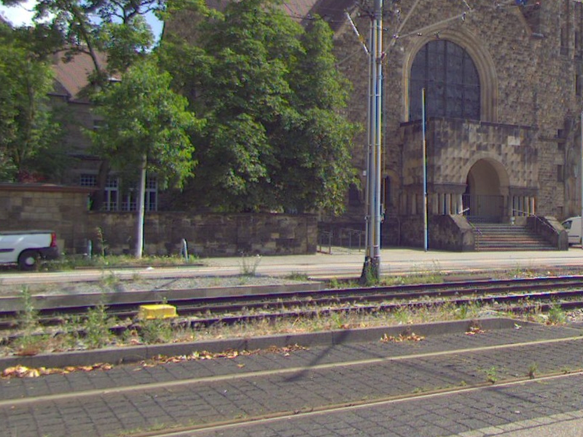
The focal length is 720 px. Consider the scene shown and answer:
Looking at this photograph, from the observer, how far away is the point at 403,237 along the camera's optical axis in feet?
131

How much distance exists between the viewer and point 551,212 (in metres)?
45.6

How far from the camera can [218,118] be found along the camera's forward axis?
29229 millimetres

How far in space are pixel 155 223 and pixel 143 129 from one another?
5.42 meters

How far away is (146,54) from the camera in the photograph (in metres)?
28.0

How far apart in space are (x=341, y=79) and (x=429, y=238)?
32.0 feet

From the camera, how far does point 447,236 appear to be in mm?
36036

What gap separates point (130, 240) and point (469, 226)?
644 inches

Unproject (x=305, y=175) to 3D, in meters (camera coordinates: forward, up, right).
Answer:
(31.23, 1.80, 0.70)

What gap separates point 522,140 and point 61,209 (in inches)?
982

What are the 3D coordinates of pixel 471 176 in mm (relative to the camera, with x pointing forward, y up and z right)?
(42294, 2436, 10940)

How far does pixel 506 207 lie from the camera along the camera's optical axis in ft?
130

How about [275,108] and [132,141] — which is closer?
[132,141]

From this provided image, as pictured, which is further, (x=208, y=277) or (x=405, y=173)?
(x=405, y=173)

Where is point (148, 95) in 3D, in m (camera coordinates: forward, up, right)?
(24.70, 3.91, -4.56)

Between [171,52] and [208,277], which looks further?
[171,52]

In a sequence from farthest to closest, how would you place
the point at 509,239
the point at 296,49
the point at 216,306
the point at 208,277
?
the point at 509,239, the point at 296,49, the point at 208,277, the point at 216,306

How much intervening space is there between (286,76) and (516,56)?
1926 cm

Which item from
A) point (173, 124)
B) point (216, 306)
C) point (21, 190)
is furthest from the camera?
point (21, 190)

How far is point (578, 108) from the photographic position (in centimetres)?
4646

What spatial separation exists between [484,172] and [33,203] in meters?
25.8

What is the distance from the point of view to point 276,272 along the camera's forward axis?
17207 mm

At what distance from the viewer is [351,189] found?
4015 cm
